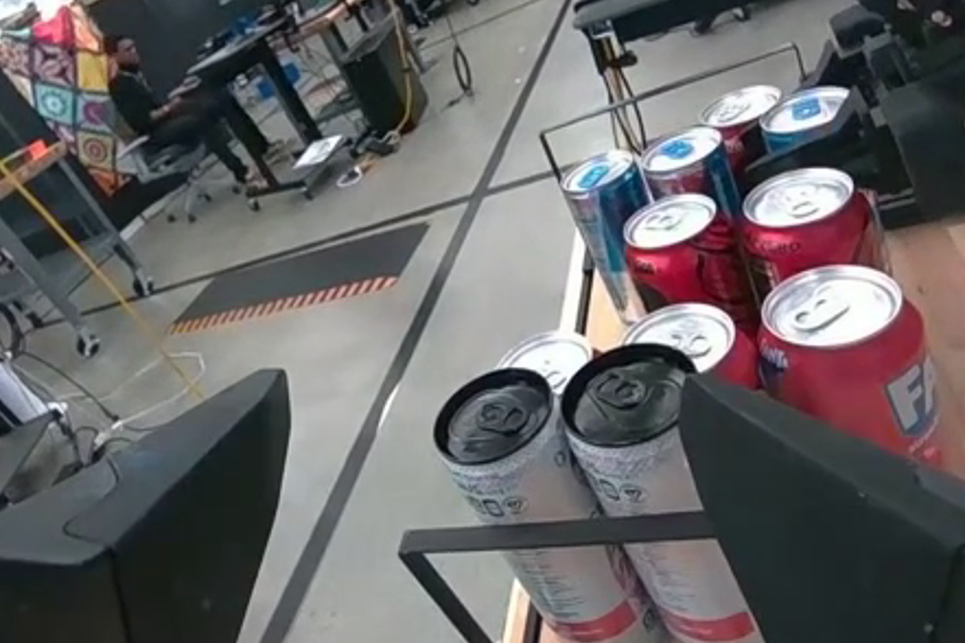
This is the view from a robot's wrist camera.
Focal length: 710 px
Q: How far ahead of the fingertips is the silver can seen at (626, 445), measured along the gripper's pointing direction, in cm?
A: 12.4 centimetres
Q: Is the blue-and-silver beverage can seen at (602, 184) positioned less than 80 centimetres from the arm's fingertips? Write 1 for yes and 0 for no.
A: 1
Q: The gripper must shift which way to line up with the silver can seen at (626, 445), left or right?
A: Right
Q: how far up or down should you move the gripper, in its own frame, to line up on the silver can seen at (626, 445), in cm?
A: 8.9 centimetres down
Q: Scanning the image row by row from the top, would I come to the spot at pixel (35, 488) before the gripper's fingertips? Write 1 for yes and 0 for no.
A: 0
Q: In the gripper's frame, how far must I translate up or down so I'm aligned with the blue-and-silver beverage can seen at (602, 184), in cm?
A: 4.7 centimetres down
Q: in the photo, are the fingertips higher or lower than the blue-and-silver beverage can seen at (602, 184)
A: Lower
